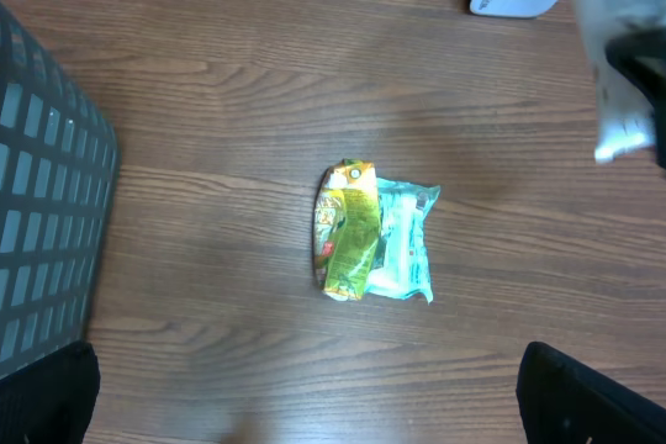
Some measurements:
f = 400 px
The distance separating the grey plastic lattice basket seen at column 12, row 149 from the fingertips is 22.7 cm.
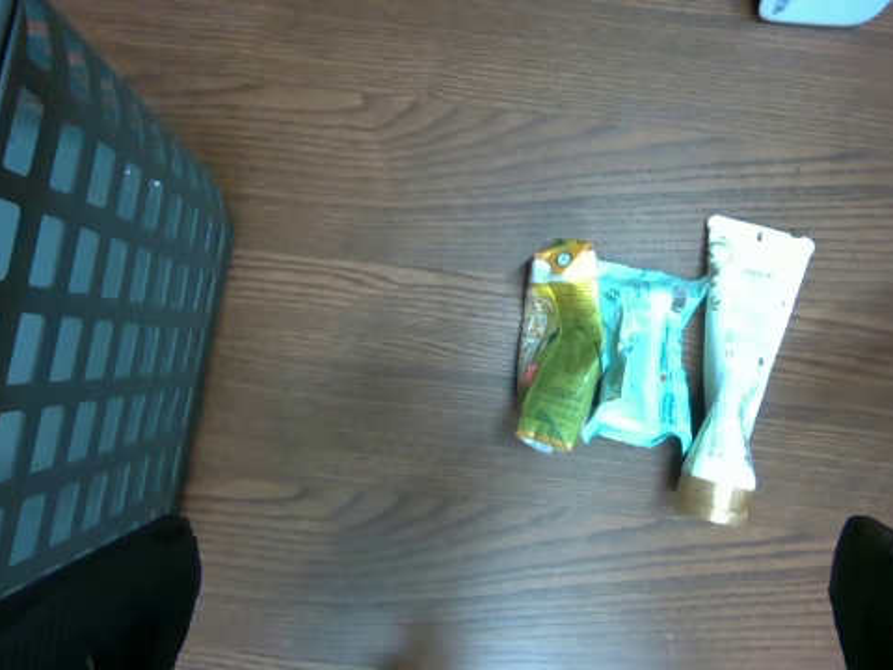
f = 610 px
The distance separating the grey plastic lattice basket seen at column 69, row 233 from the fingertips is 22.6 cm.
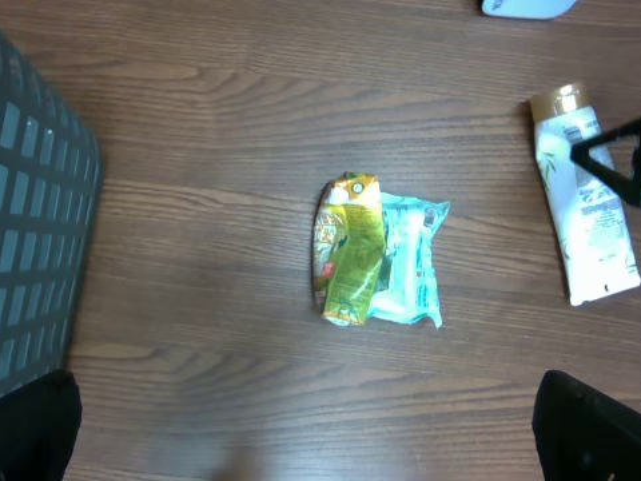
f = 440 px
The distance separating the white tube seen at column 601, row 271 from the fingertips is 44.0 cm.
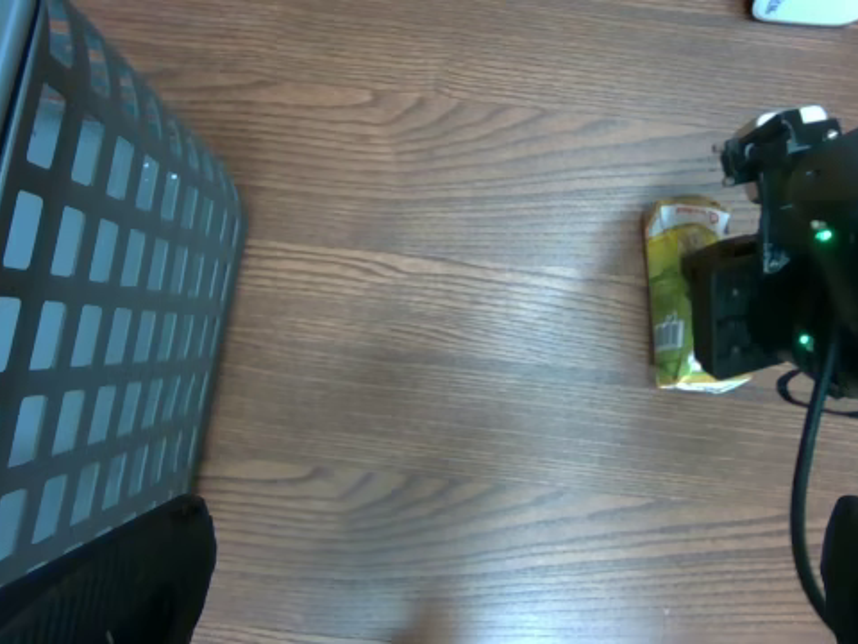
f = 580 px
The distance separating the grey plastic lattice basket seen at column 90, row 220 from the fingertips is 22.6 cm.
